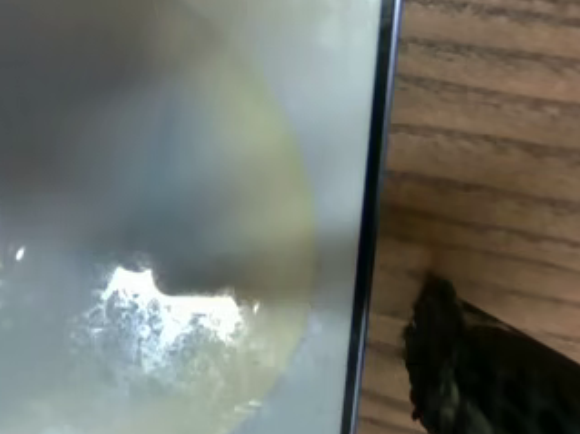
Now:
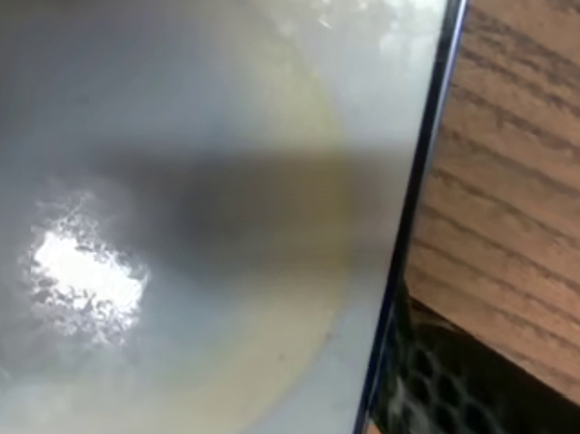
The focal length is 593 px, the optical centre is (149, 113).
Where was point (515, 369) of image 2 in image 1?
on the gripper
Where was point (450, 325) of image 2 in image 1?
on the gripper
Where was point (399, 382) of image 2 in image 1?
on the gripper
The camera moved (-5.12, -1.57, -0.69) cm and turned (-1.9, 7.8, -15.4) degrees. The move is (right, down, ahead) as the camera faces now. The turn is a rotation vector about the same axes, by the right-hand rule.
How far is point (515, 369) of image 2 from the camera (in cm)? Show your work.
In image 1: it moves with the camera, so can't triangulate
Estimated depth ≈ 6.9 cm
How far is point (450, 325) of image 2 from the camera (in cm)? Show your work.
In image 1: it moves with the camera, so can't triangulate
Estimated depth ≈ 8.0 cm
